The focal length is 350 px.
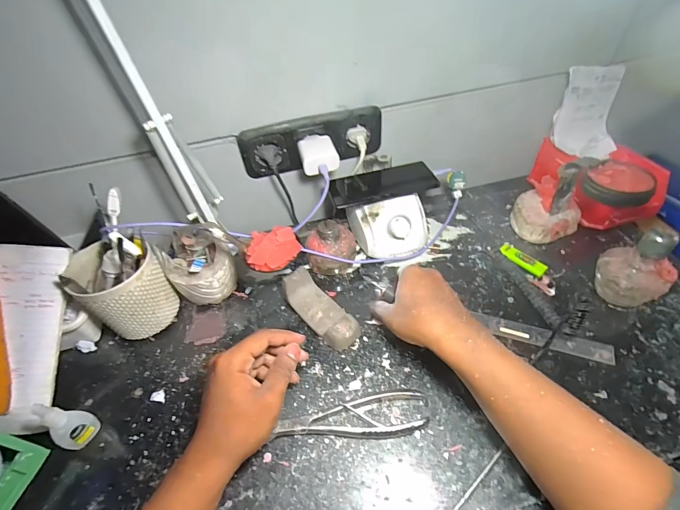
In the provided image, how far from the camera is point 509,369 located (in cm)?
30.8

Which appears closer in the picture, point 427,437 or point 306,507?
point 306,507

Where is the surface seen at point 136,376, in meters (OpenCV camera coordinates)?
(-0.253, 0.151, 0.433)

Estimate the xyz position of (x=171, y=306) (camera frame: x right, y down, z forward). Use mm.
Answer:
(-231, 70, 475)

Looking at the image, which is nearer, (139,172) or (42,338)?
(42,338)

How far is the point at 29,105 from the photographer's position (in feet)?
2.324

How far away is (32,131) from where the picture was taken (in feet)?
2.392

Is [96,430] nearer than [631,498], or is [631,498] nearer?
[631,498]

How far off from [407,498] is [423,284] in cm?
20.8

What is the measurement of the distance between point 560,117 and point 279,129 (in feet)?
1.427

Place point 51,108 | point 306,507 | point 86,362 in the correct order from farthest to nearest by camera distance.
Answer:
point 51,108
point 86,362
point 306,507

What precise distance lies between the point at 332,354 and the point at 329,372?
2.5 centimetres

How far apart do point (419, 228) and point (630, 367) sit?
0.299m

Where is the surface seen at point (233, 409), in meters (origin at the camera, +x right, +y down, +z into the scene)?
(-0.092, 0.133, 0.300)

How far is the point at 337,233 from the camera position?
504 mm

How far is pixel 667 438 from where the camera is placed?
35.0 centimetres

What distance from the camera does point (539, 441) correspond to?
285mm

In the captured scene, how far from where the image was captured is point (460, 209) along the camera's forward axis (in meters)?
0.611

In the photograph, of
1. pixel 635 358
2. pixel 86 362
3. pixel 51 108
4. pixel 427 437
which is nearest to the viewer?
pixel 427 437

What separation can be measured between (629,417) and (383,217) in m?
0.361

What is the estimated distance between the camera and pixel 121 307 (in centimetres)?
41.3

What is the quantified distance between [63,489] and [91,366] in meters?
0.137

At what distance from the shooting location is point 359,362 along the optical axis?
0.427m
